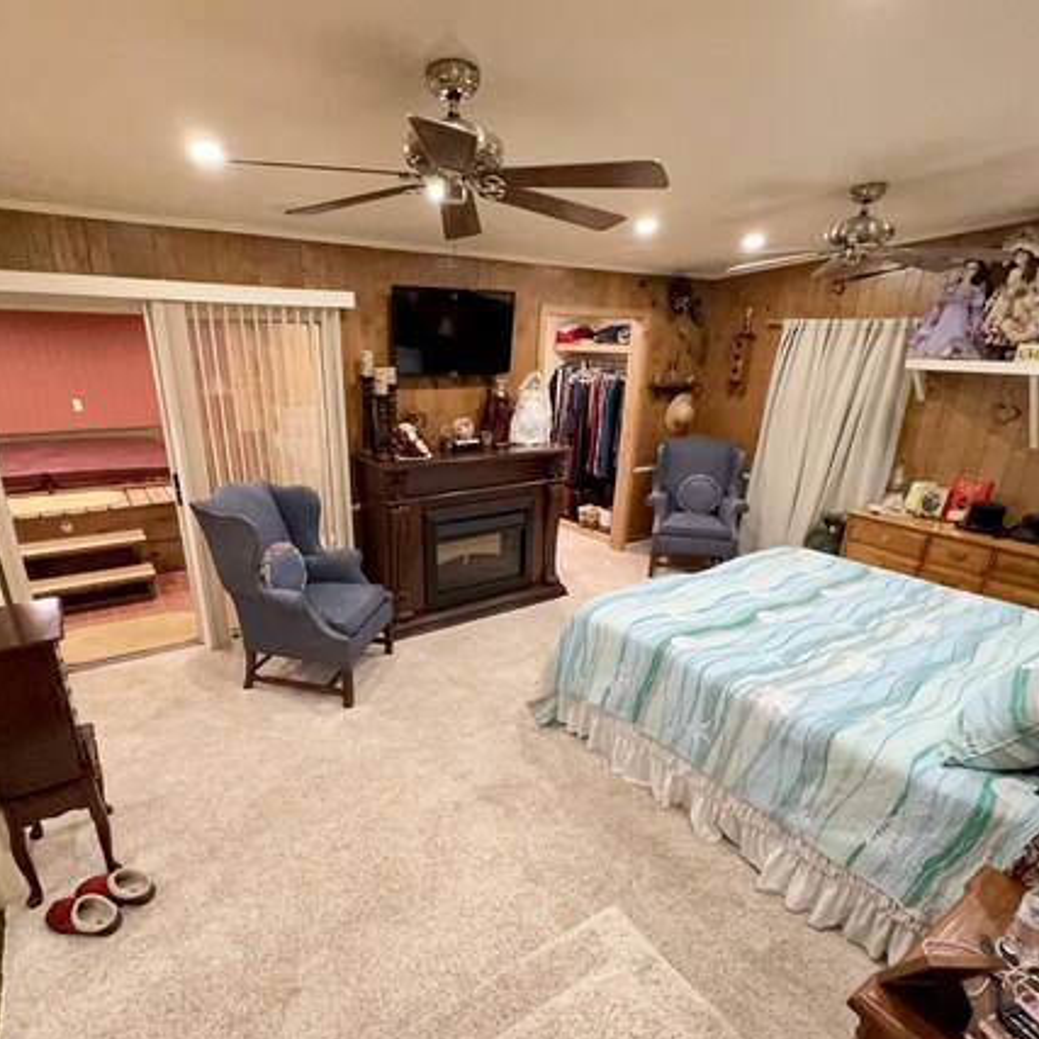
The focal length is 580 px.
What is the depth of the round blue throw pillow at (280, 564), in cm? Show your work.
Edge pixels: (283, 541), (283, 590)
Physical span across the view ≈ 24.6 cm
Apparent span = 590 − 541 = 49 px
Distance = focal length × physical span / apparent span = 580 × 24.6 / 49 = 291.2 cm
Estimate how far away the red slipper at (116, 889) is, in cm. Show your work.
Edge pixels: (85, 879), (153, 898)
Physical span across the view ≈ 22.8 cm
Apparent span = √((153 − 85)² + (898 − 879)²) = 71 px
Distance = focal length × physical span / apparent span = 580 × 22.8 / 71 = 186.3 cm
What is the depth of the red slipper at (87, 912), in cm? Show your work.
Edge pixels: (44, 915), (122, 915)
Physical span across the view ≈ 24.2 cm
Apparent span = 122 − 44 = 78 px
Distance = focal length × physical span / apparent span = 580 × 24.2 / 78 = 179.9 cm
